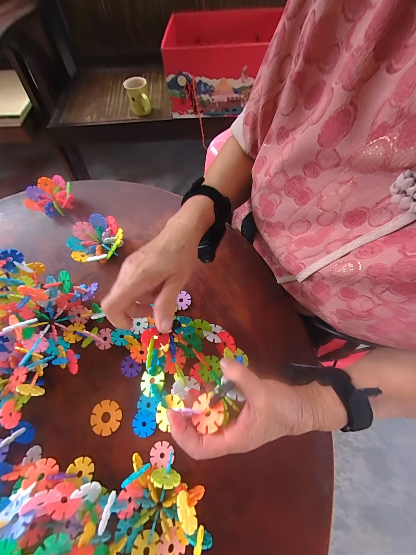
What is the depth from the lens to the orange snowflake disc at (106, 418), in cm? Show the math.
Edge pixels: (105, 399), (105, 436)
Actual size across the view ≈ 5.3 cm
Apparent size = 436 − 399 = 37 px
Focal length ≈ 220 px
Distance from the camera = focal length × actual size / apparent size = 220 × 5.3 / 37 = 31.5 cm
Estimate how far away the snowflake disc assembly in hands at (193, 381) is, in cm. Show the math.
Edge pixels: (199, 319), (199, 432)
Actual size across the view ≈ 12.9 cm
Apparent size = 432 − 319 = 113 px
Distance from the camera = focal length × actual size / apparent size = 220 × 12.9 / 113 = 25.1 cm
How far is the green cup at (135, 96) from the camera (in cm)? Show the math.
Edge pixels: (132, 76), (146, 116)
Actual size across the view ≈ 15.2 cm
Apparent size = √((146 − 132)² + (116 − 76)²) = 42 px
Distance from the camera = focal length × actual size / apparent size = 220 × 15.2 / 42 = 79.6 cm
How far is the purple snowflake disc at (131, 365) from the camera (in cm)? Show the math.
Edge pixels: (122, 361), (140, 373)
Actual size across the view ≈ 3.3 cm
Apparent size = √((140 − 122)² + (373 − 361)²) = 22 px
Distance from the camera = focal length × actual size / apparent size = 220 × 3.3 / 22 = 33.0 cm
